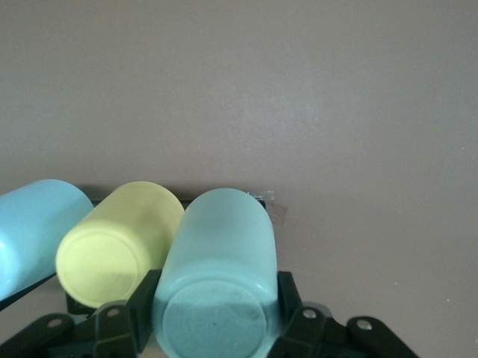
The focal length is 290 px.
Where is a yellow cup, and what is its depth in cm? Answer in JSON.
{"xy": [120, 242], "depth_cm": 16.6}
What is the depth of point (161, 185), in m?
0.325
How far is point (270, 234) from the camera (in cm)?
17.5
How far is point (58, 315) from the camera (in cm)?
10.9
